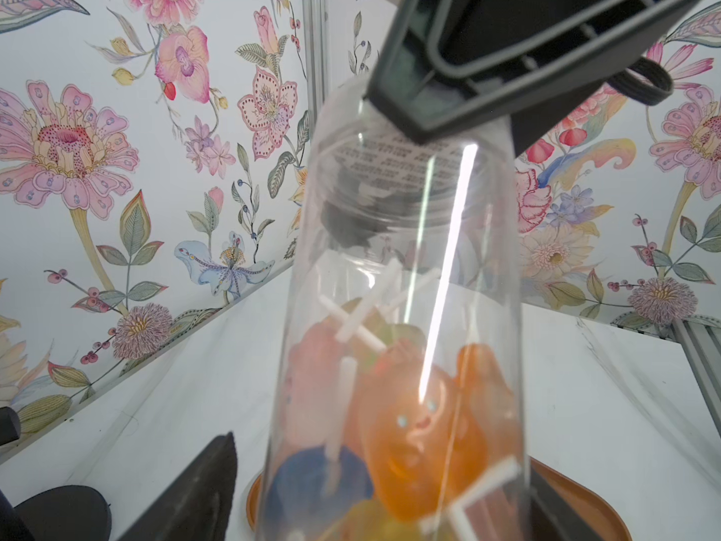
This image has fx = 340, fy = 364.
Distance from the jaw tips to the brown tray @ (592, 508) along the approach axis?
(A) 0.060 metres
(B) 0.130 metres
(B) 0.130 metres

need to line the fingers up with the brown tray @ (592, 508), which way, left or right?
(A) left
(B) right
(B) right

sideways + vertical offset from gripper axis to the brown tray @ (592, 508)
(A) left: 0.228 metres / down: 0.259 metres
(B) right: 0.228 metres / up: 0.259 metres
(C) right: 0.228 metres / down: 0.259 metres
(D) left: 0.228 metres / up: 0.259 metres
(C) right: 0.228 metres / down: 0.259 metres

